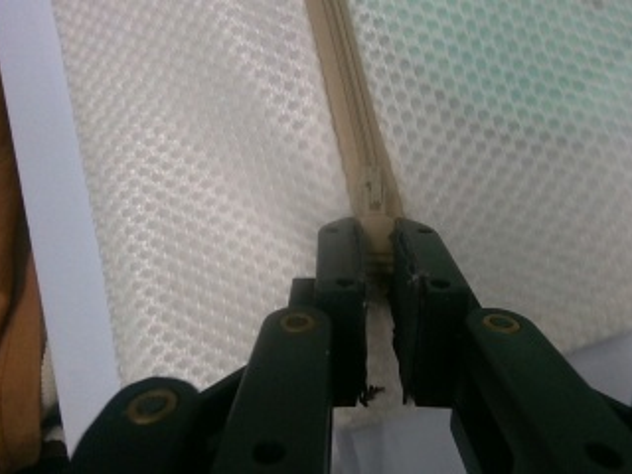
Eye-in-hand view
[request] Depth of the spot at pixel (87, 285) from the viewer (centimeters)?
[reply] around 13.4 centimeters
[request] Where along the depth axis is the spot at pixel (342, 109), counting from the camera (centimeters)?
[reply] around 12.4 centimeters
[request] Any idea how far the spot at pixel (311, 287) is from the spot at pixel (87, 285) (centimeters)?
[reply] around 8.6 centimeters
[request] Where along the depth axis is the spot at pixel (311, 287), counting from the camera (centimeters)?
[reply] around 8.4 centimeters
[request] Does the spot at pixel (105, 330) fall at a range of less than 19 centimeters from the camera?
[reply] yes
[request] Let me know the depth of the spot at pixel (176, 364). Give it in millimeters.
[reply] around 123 millimeters
